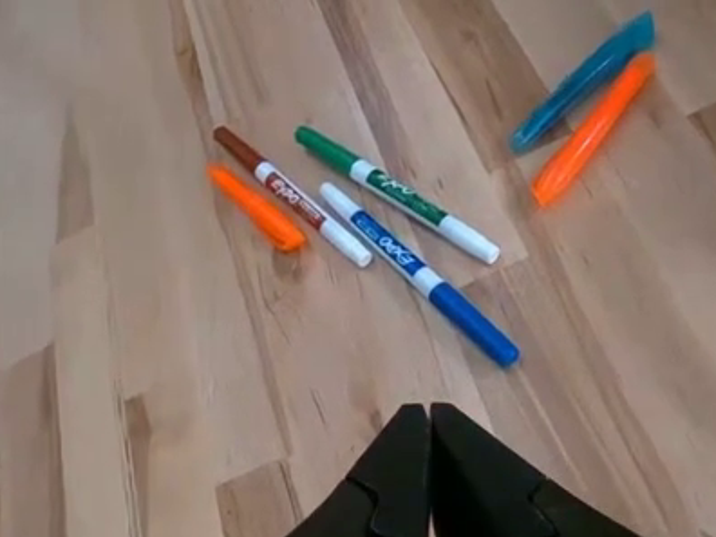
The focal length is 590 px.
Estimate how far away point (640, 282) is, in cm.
23.9
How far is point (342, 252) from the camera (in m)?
0.291
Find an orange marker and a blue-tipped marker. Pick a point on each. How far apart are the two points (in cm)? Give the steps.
Orange marker: pixel (555, 178), depth: about 26.0 cm
Blue-tipped marker: pixel (631, 38), depth: about 27.0 cm
Gap across the image: about 7.8 cm
Depth gap = 27.0 - 26.0 = 1.0 cm
Straight-line distance = sqrt(gap across the image^2 + depth gap^2) = sqrt(7.8^2 + 1.0^2) = 7.9 cm
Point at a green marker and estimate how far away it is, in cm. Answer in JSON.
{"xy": [371, 178], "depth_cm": 29.1}
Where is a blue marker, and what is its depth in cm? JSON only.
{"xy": [447, 299], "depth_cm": 25.4}
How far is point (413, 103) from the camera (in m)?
0.310
